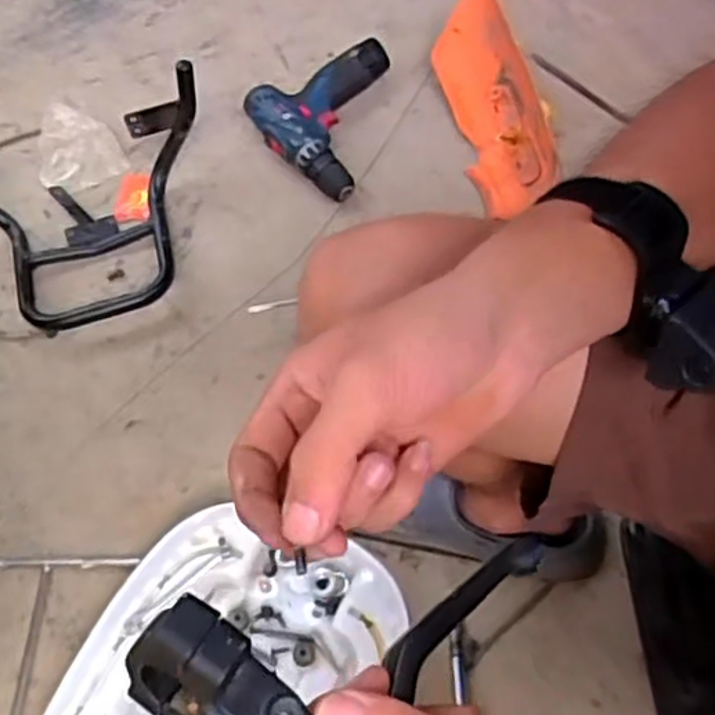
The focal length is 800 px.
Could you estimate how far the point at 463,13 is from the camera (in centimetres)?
99.3

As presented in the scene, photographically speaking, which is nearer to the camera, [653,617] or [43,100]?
[653,617]

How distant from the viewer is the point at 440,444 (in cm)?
32.1

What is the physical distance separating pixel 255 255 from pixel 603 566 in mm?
497

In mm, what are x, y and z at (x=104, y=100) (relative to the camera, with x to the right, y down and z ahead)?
(-336, -342, 1063)

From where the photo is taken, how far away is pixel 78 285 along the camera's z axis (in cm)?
90.6

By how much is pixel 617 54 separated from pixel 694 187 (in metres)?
0.774

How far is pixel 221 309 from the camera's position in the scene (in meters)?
0.885

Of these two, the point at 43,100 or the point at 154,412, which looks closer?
the point at 154,412

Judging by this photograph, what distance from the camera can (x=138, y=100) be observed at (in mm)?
1068

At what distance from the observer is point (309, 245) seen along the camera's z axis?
3.027 feet

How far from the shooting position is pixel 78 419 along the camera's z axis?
32.66 inches

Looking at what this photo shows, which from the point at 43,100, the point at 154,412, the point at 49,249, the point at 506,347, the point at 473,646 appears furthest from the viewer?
the point at 43,100

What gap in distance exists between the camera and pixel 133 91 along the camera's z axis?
1075 mm

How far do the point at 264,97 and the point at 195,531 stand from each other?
522 millimetres

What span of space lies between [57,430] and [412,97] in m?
0.592

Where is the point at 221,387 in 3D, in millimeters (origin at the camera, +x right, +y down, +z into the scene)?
(-142, 32, 840)

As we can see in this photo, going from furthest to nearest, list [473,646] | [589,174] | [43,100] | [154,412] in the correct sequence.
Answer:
[43,100] → [154,412] → [473,646] → [589,174]

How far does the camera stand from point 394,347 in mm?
276

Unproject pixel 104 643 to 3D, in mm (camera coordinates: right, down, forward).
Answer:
(-223, 252, 704)

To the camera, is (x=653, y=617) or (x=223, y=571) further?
(x=223, y=571)

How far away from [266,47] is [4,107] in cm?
34.7

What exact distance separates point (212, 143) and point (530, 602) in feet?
2.123
